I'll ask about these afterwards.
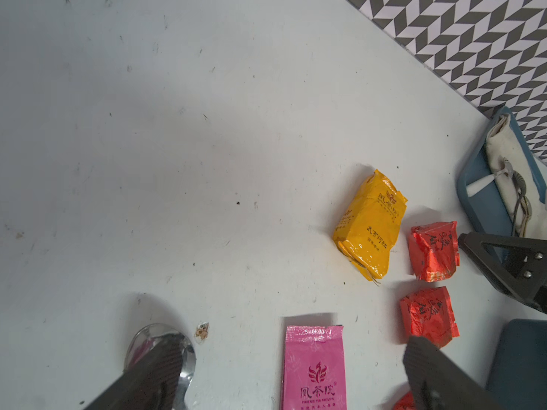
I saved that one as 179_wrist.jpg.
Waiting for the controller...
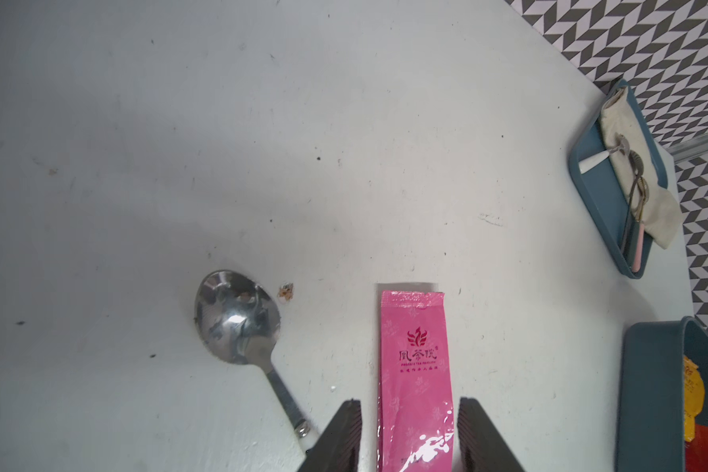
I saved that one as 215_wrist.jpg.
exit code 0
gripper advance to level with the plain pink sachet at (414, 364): 79 mm
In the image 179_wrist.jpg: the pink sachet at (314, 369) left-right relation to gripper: Right
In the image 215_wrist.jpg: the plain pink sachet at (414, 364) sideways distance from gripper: 23 mm to the right
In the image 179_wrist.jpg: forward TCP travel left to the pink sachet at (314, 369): 61 mm
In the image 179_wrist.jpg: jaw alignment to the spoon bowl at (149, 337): 74 mm to the left, then 56 mm down
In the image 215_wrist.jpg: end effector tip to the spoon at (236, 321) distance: 96 mm
